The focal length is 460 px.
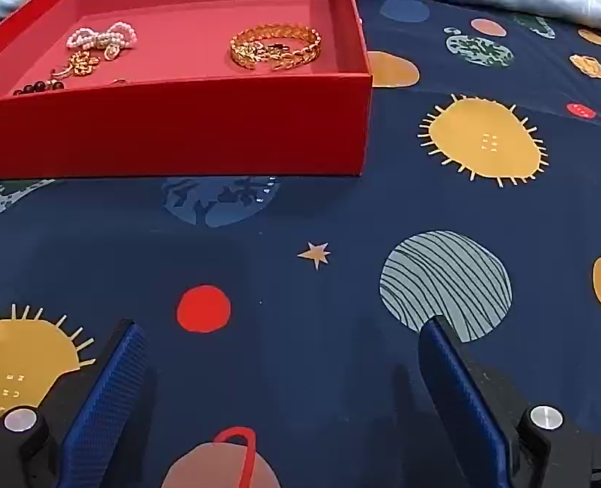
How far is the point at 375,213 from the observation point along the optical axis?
18.3cm

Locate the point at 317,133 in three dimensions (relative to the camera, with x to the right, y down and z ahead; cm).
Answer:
(0.7, -4.4, 17.8)

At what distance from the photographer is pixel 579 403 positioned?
127mm

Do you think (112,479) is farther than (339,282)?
No

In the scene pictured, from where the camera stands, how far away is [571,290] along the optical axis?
15.7 cm

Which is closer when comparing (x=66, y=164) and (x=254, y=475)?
(x=254, y=475)

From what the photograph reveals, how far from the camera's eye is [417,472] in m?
0.119

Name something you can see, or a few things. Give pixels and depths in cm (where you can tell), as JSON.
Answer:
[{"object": "pearl bracelet", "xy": [103, 37]}, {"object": "gold leaf bangle", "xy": [275, 47]}, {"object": "red open box", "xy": [147, 131], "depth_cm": 17.7}]

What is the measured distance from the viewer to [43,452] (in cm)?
6.4

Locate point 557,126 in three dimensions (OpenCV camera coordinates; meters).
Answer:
(0.149, -0.065, 0.226)

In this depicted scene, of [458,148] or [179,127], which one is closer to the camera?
[179,127]

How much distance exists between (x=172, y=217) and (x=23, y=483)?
0.447 ft

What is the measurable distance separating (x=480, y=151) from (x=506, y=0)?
0.760 feet

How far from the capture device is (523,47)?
29.8cm

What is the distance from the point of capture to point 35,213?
0.184m

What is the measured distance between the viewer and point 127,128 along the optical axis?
0.574 feet

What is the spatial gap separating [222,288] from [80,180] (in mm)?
94

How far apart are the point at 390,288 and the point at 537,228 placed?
0.245ft
